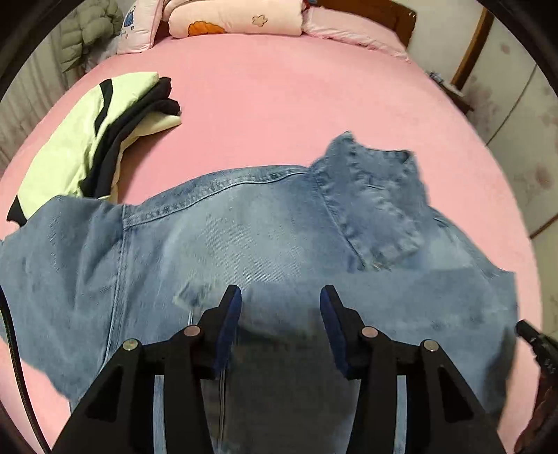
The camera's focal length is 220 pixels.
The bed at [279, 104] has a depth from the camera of 318 millimeters.
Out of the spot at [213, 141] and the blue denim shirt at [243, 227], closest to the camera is the blue denim shirt at [243, 227].
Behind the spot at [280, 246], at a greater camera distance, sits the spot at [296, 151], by 73 millimeters.
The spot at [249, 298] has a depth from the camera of 161 millimeters.
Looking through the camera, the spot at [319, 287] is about 171 millimeters away.
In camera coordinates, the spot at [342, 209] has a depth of 207 millimeters.
